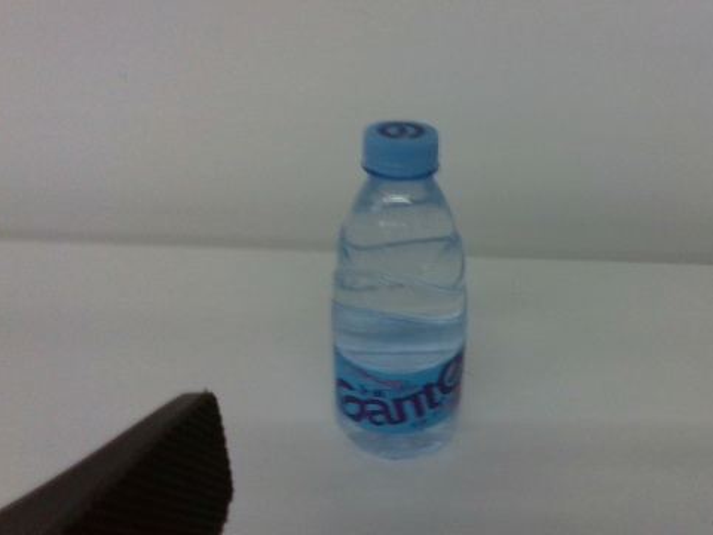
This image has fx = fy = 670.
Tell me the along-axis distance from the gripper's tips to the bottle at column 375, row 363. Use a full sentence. Measured along the approach axis, the fingertips are short of the bottle at column 375, row 363 by 16.0 centimeters.
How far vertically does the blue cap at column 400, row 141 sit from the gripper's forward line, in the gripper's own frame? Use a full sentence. In tool coordinates, the vertical delta from the gripper's pointing axis to the blue cap at column 400, row 141 is 3.1 centimeters up.
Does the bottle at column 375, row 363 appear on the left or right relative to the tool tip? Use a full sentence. Compared with the jaws, the bottle at column 375, row 363 is off to the left.
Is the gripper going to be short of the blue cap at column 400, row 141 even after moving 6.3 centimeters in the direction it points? yep
